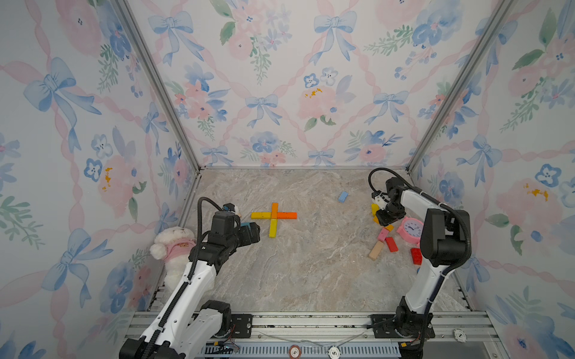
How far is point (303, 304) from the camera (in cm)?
80.2
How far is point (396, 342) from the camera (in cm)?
73.2
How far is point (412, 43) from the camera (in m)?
0.806
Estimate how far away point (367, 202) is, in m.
1.078
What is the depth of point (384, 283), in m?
0.849
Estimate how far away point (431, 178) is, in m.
1.092
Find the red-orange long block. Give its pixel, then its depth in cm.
(280, 215), 102.3 cm
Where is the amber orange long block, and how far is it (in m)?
(275, 209), 1.052 m
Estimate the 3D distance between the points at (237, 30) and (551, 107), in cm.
94.9
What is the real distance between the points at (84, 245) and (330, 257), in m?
0.782
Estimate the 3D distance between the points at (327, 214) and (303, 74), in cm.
60.2
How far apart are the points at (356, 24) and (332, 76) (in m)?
0.182
